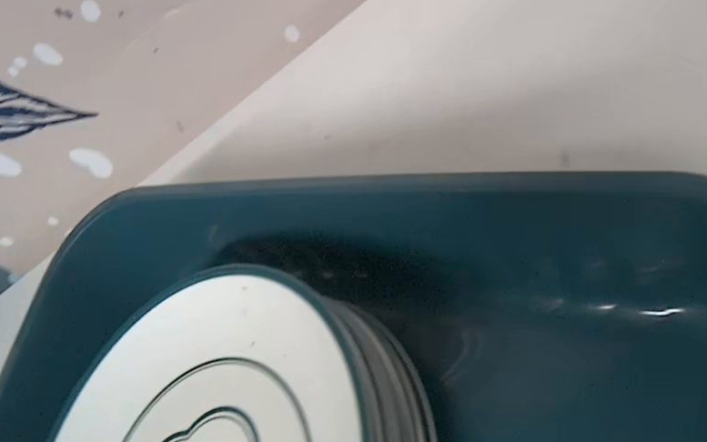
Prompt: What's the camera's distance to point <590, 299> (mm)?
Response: Close to 240 mm.

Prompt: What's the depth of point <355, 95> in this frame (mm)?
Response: Depth: 388 mm.

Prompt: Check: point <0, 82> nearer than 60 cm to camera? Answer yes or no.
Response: yes

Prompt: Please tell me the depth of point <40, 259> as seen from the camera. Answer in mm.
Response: Maybe 517 mm.

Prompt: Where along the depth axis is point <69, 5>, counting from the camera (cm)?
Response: Looks like 41 cm.

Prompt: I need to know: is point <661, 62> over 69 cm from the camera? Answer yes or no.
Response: no

